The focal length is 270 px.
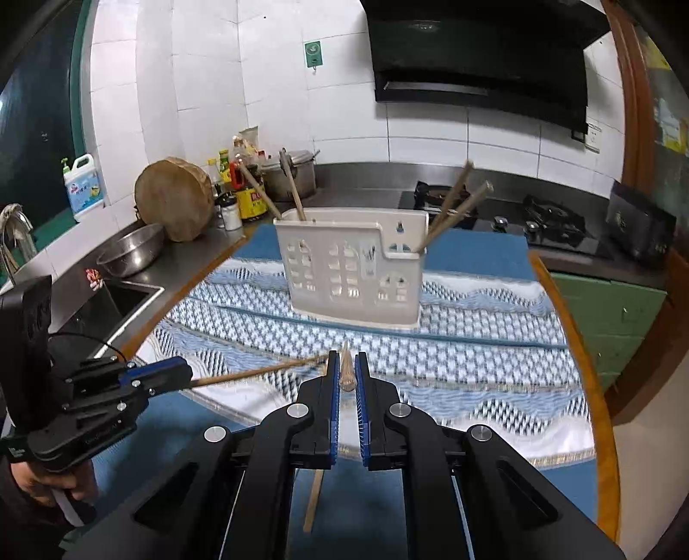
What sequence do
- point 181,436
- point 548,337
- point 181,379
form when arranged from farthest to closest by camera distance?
1. point 548,337
2. point 181,436
3. point 181,379

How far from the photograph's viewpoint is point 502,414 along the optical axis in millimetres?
231

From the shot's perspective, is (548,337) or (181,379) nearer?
(181,379)

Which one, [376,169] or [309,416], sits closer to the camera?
[309,416]

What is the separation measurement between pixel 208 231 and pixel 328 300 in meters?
0.706

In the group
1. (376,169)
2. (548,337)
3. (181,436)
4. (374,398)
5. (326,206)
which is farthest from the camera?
(376,169)

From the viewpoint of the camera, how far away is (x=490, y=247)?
19.48 inches

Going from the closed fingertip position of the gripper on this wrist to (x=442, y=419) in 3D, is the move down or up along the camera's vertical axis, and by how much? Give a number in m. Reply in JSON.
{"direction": "down", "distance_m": 0.096}

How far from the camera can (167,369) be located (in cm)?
16.2

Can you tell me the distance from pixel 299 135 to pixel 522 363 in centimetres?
116.9

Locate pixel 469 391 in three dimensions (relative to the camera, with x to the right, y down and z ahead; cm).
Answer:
(14.3, 11.2, 26.2)

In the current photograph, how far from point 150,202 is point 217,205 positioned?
0.892ft

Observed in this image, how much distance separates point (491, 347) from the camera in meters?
0.305

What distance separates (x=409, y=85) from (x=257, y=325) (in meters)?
0.983

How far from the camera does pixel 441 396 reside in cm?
26.5

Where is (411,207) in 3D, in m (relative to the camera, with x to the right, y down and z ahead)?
(0.232, -0.288, 0.845)

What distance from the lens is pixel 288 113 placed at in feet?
3.172

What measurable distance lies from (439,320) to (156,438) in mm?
414

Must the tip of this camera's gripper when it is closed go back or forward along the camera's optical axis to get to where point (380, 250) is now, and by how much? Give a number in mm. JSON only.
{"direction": "forward", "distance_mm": 170}

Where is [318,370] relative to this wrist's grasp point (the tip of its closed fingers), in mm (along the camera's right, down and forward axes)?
(-32, 58, 188)

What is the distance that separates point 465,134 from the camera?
32.96 inches

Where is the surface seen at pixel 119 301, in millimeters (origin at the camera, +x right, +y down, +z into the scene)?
(-609, 22, 532)

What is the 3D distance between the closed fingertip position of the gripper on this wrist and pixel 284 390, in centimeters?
19.6

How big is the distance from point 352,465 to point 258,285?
36.2 cm

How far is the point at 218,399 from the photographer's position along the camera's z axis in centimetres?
28.5

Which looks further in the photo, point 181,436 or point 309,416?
point 181,436

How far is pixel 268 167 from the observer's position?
0.904 metres
